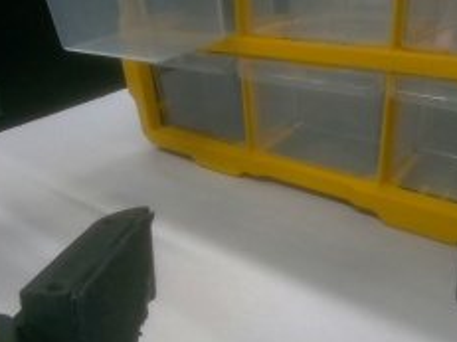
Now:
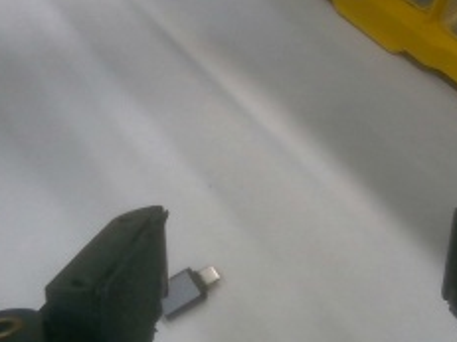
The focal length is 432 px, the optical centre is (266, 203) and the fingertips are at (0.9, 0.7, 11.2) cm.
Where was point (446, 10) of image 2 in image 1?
[258, 141]
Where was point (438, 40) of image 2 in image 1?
[259, 158]
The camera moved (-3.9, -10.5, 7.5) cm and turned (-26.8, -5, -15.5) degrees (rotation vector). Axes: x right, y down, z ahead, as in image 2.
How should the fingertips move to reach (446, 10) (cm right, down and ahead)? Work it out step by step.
In image 1: (258, 141)
Lens distortion: small
With the camera's turn undone = (258, 141) rotated by (26.8, 5, 15.5) degrees = (350, -91)
Disparity in y = -91 - 10 = -101 px
Pixels from centre = -91 - 203 = -294 px
Depth = (focal length * move down - pixels from centre * move ahead) / disparity = (432 * (-10.5) - (-294) * 7.5) / (-101) = (-4536 - (-2205)) / (-101) = -2331 / (-101) = 23.1 cm
Right of the camera ≈ 9.8 cm
Down from the camera ≈ -10.5 cm
Offset = (right, down, depth) - fingertips = (9.8, -10.5, 23.1) - (0.9, 0.7, 11.2) = (8.9, -11.2, 11.9) cm
Between the fingers? no
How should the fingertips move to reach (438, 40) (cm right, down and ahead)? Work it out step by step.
In image 1: (259, 158)
Lens distortion: small
With the camera's turn undone = (259, 158) rotated by (26.8, 5, 15.5) degrees = (345, -67)
Disparity in y = -67 - 40 = -107 px
Pixels from centre = -67 - 203 = -270 px
Depth = (focal length * move down - pixels from centre * move ahead) / disparity = (432 * (-10.5) - (-270) * 7.5) / (-107) = (-4536 - (-2025)) / (-107) = -2511 / (-107) = 23.5 cm
Right of the camera = (x - centre x) * depth / focal length = (438 - 266) * 23.5 / 432 = 9.4 cm
Down from the camera = (y - centre y) * depth / focal length = (40 - 203) * 23.5 / 432 = -8.9 cm
Offset = (right, down, depth) - fingertips = (9.4, -8.9, 23.5) - (0.9, 0.7, 11.2) = (8.5, -9.6, 12.3) cm
Between the fingers? no
